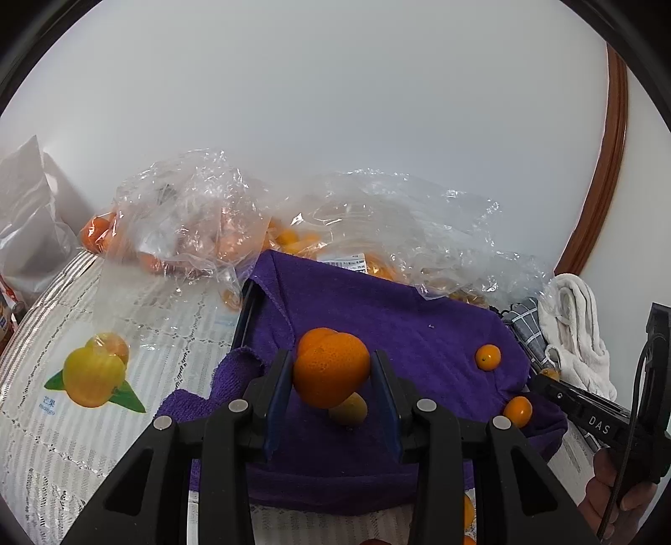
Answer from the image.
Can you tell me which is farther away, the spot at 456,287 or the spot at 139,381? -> The spot at 456,287 lies farther out.
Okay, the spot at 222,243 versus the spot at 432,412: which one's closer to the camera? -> Pretty sure it's the spot at 432,412.
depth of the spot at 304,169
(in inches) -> I'd estimate 12.1 in.
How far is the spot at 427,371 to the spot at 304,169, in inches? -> The distance is about 11.0 in.
